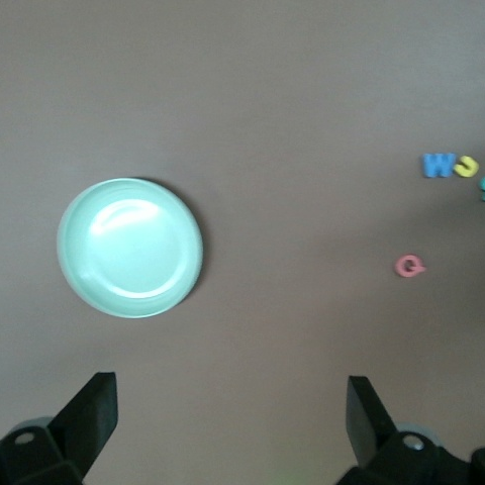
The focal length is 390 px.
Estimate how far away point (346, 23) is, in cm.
50.6
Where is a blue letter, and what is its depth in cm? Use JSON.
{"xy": [438, 164], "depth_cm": 52.9}
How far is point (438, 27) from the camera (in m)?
0.504
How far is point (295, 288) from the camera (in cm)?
57.4
